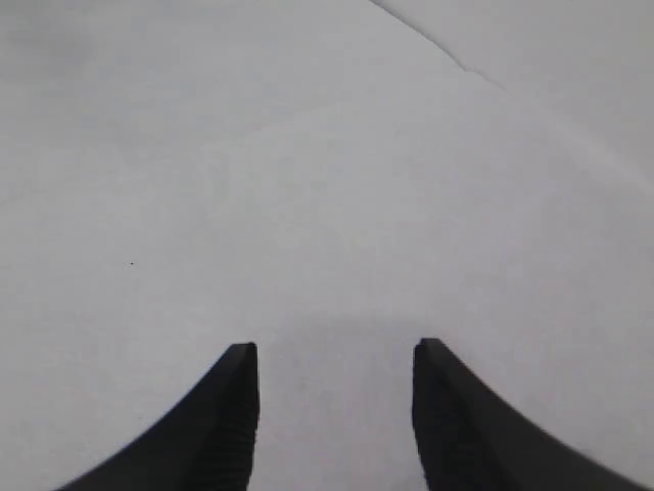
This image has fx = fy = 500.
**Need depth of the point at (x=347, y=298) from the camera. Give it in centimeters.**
24.6 centimeters

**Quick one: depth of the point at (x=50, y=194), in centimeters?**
28.0 centimeters

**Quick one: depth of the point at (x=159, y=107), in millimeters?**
341 millimeters

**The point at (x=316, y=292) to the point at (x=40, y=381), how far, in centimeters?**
12.2 centimeters

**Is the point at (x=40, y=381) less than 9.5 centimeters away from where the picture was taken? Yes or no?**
no

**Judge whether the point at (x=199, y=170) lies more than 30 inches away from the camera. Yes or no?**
no

